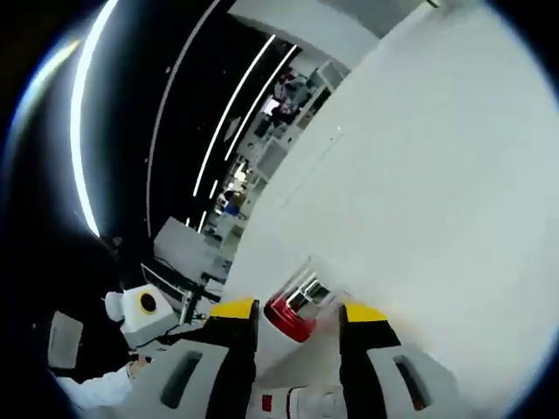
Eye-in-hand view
[request] How far does the surface at (163, 240) lie from the point of view of this shot?
A: 97 centimeters
B: 392 centimeters
C: 195 centimeters
D: 785 centimeters
[reply] B
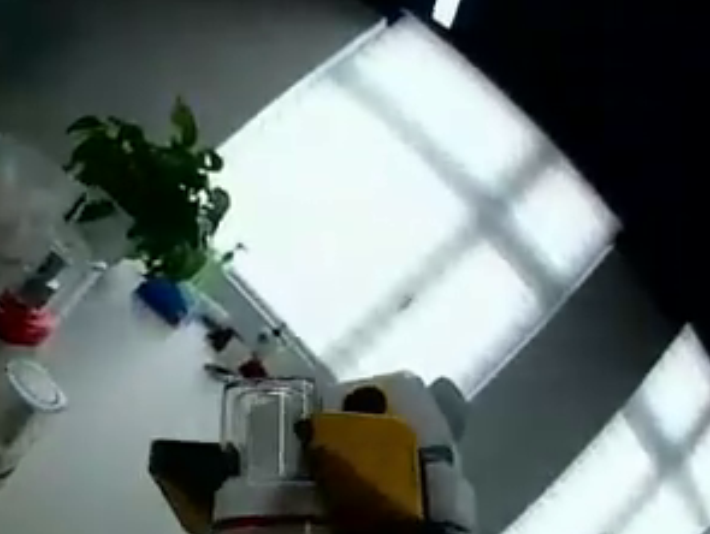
[request] How far does the surface at (371, 18) lie from the point of view of this shot?
A: 581 centimeters
B: 282 centimeters
[reply] B
